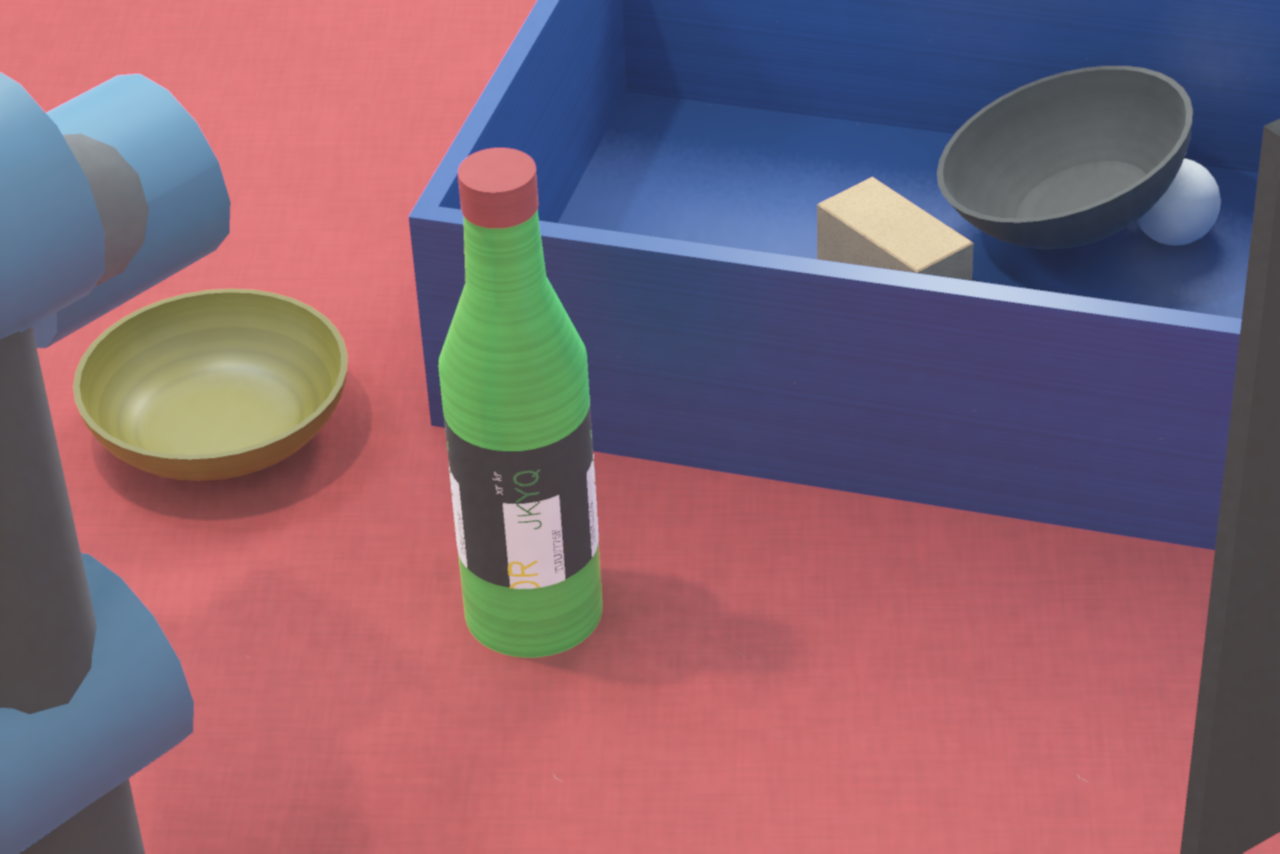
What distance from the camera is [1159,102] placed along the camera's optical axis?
1.439m

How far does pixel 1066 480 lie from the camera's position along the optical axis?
1287 millimetres

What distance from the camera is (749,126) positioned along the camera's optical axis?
1.553 m

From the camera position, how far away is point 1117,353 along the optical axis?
123.5 cm

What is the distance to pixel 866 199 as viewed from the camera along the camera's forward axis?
1417 millimetres

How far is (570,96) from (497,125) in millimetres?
117

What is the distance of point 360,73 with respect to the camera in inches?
63.52

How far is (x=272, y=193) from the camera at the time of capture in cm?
152.7

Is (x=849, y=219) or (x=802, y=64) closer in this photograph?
(x=849, y=219)

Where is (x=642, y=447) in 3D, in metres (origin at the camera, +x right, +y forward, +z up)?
(0.001, 1.346, -0.009)

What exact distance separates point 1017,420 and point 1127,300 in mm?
177

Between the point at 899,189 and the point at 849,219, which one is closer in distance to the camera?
the point at 849,219

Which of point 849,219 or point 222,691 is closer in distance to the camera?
point 222,691

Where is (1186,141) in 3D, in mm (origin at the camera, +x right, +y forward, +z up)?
(259, 1389, 135)

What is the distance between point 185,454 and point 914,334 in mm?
347

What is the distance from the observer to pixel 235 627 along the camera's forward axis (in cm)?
127.4

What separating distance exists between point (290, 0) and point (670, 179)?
0.954 ft

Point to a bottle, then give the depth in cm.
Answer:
(518, 427), 117.1 cm

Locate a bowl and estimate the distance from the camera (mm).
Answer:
(212, 383), 1400 mm
